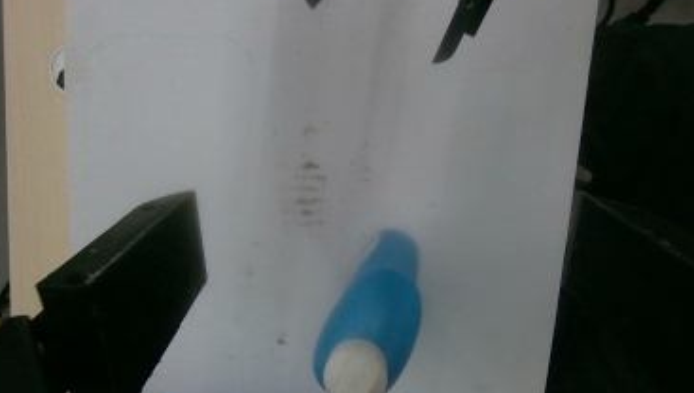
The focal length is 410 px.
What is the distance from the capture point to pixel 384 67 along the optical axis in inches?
14.69

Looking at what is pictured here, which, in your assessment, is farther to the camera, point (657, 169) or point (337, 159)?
point (657, 169)

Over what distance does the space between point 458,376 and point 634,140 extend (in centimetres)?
33.2

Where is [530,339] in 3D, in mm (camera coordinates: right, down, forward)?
(171, 133, 382)

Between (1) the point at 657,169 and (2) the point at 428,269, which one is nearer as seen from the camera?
(2) the point at 428,269

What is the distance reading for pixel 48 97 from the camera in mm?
451

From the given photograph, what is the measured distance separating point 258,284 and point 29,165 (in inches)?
12.08

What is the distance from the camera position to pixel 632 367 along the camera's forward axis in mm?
457

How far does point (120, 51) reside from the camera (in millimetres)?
407

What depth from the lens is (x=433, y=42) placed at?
36.5 cm

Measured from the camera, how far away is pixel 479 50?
1.183 feet

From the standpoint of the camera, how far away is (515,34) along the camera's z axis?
1.165ft

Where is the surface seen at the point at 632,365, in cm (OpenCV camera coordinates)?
(31.8, 18.9, 45.7)

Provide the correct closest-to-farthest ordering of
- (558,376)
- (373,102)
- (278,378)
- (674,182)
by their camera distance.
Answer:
(373,102) → (278,378) → (674,182) → (558,376)

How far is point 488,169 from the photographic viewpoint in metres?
0.37

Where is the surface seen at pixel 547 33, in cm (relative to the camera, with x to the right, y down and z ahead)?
(17.2, -14.0, 35.1)

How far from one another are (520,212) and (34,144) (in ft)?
1.72

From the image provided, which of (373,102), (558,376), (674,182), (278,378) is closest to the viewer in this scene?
(373,102)

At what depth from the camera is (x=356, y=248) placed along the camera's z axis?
0.40 meters

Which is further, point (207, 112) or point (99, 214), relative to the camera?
point (99, 214)

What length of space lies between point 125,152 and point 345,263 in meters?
0.25

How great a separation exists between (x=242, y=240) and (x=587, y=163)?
42.3cm

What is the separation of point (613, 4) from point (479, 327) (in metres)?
0.82
